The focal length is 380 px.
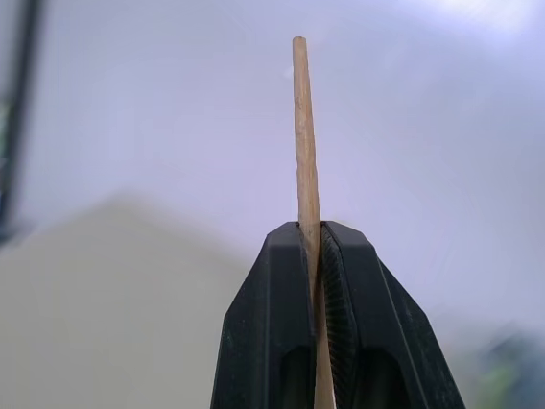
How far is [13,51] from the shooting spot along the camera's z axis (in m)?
0.793

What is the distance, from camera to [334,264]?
0.076 m

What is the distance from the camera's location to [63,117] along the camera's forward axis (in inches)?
31.32

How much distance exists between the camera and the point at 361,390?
63mm

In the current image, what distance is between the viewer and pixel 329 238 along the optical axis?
83 millimetres

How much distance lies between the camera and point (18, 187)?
0.900 meters

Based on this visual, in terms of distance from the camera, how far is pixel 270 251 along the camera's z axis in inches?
2.95

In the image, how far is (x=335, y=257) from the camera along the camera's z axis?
0.075 metres
